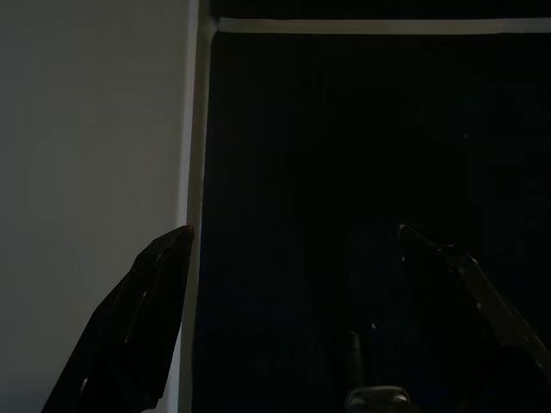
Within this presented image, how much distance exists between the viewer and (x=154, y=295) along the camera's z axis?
0.256 feet

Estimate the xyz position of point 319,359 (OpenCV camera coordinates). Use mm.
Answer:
(82, 295, 659)

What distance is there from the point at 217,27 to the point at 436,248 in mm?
848

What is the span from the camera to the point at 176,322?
89mm

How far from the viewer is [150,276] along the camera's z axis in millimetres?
80

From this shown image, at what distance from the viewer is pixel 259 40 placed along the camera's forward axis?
2.646ft

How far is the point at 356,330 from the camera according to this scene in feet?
2.170

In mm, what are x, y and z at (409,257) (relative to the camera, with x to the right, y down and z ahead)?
(39, 16, 103)

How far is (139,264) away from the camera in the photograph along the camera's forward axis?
85 millimetres

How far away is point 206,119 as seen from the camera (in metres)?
0.754

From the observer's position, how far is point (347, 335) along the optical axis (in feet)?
2.171

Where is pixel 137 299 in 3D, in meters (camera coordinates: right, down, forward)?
(-0.030, 0.021, 0.074)

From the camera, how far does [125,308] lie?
7.3 cm
